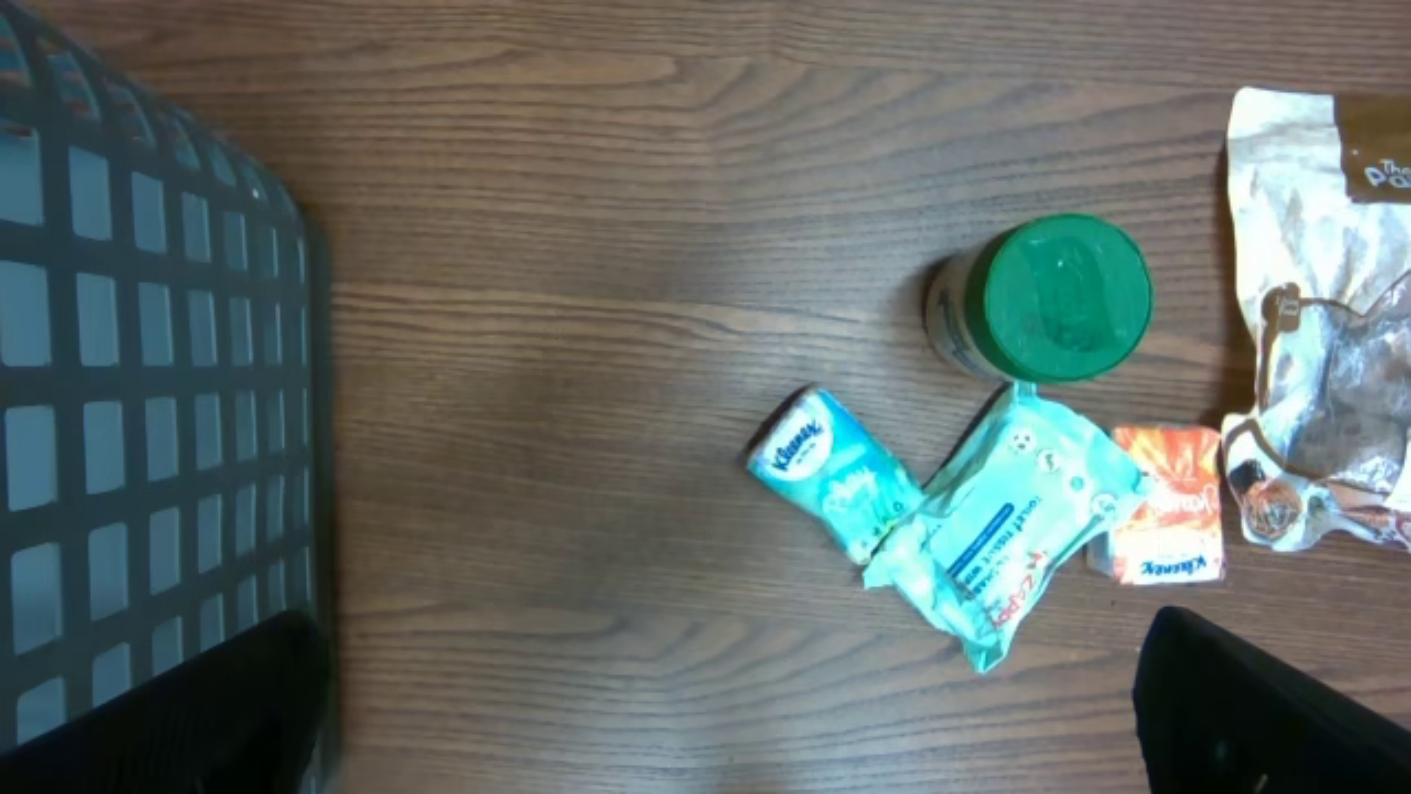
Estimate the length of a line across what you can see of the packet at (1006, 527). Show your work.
Real size ~ 12.1 cm
Opposite edges: (931, 620), (1091, 423)
Size in the image = sqrt((1091 - 931)**2 + (620 - 423)**2) = 254 px
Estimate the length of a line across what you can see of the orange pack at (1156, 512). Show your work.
Real size ~ 7.2 cm
Opposite edges: (1156, 428), (1156, 583)
Size in the image = 583 - 428 = 155 px
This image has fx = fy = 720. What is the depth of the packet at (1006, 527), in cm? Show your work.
Depth = focal length * real size / size in the image = 720 * 12.1 / 254 = 34.3 cm
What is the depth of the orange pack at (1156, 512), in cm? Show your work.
Depth = focal length * real size / size in the image = 720 * 7.2 / 155 = 33.4 cm
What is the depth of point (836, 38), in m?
0.353
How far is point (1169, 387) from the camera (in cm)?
35.5
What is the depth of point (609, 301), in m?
0.363
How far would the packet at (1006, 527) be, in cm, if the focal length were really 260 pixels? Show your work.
Depth = focal length * real size / size in the image = 260 * 12.1 / 254 = 12.4 cm
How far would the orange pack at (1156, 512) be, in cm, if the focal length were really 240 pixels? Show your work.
Depth = focal length * real size / size in the image = 240 * 7.2 / 155 = 11.1 cm
